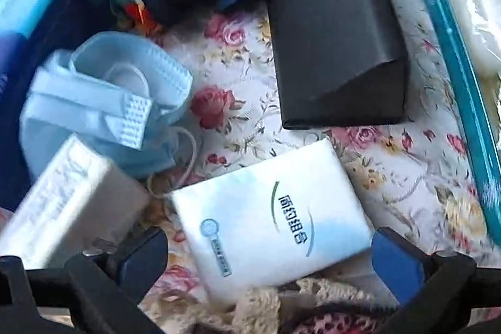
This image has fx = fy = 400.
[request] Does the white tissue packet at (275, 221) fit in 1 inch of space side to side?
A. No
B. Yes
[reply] A
